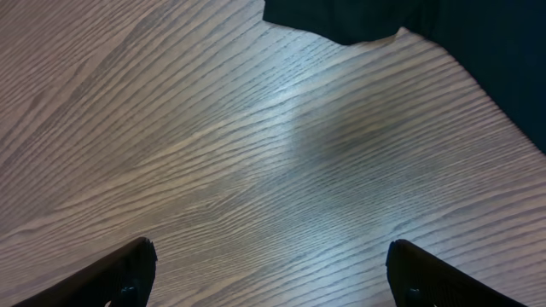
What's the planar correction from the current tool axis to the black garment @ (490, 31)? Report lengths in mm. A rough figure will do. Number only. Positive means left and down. [-167, -69]
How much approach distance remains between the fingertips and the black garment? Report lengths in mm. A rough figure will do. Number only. 158
